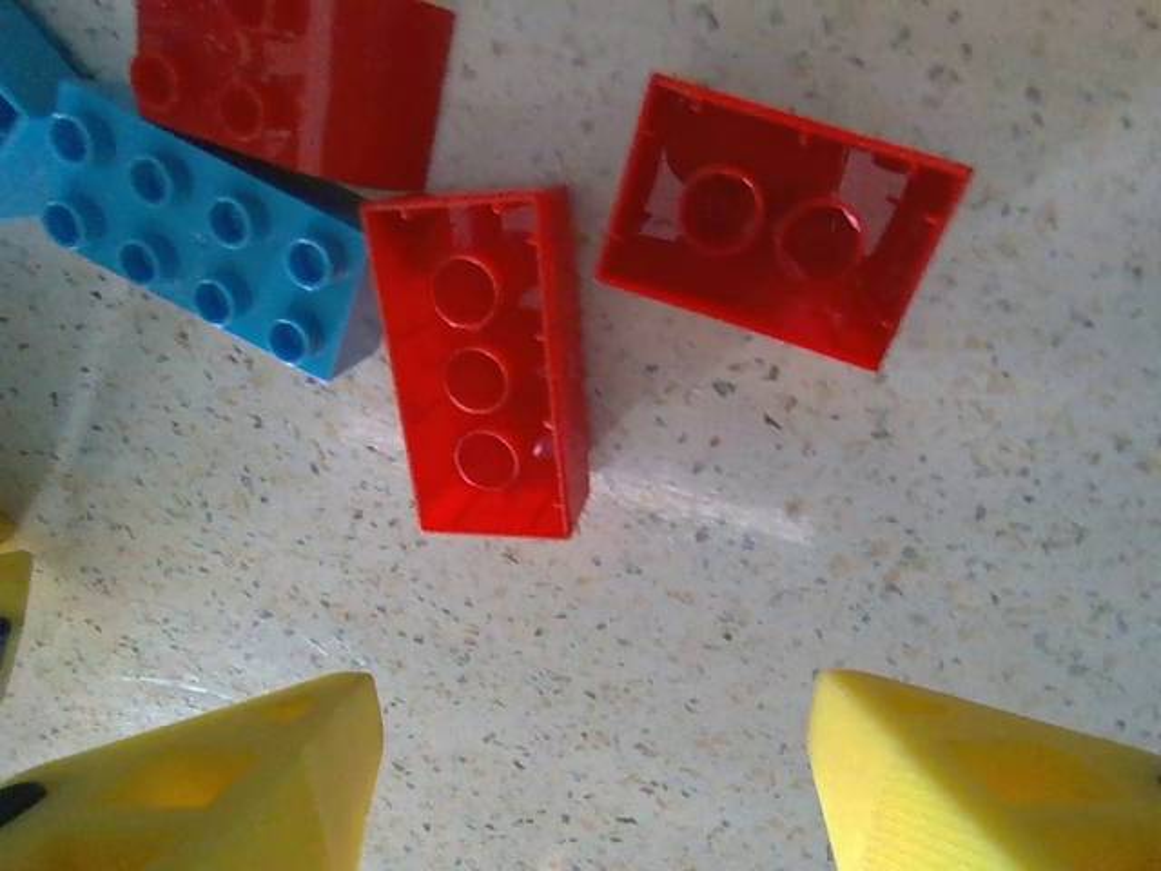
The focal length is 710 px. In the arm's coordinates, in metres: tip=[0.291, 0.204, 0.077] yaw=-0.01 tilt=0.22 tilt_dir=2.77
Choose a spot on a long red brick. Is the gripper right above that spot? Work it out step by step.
Long red brick: at (479, 372)
Spot straight below the gripper: (655, 488)
Offset right in the picture ≈ -0.030 m
Offset up in the picture ≈ 0.030 m
Picture right, in the arm's axes = (cos(yaw), sin(yaw)) = (cos(-0.01), sin(-0.01)) = (1.000, -0.010)
Picture up, in the arm's axes = (-sin(yaw), cos(yaw)) = (0.010, 1.000)
Move = offset right × picture right + offset up × picture up = -0.030 × (1.000, -0.010) + 0.030 × (0.010, 1.000) = (-0.030, 0.030) m
Goal = tip + move = (0.291, 0.204) + (-0.030, 0.030) = (0.261, 0.234) m
Distance to move = √((-0.030)² + 0.030²) = 0.042 m
Lined up (within 0.02 m)? 0.042 ≥ 0.02, so no
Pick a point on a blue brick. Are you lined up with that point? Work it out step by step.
Blue brick: at (189, 225)
Spot straight below the gripper: (655, 488)
Offset right in the picture ≈ -0.085 m
Offset up in the picture ≈ 0.056 m
Picture right, in the arm's axes = (cos(yaw), sin(yaw)) = (cos(-0.01), sin(-0.01)) = (1.000, -0.010)
Picture up, in the arm's axes = (-sin(yaw), cos(yaw)) = (0.010, 1.000)
Move = offset right × picture right + offset up × picture up = -0.085 × (1.000, -0.010) + 0.056 × (0.010, 1.000) = (-0.084, 0.057) m
Goal = tip + move = (0.291, 0.204) + (-0.084, 0.057) = (0.207, 0.261) m
Distance to move = √((-0.084)² + 0.057²) = 0.102 m
Lined up (within 0.02 m)? 0.102 ≥ 0.02, so no
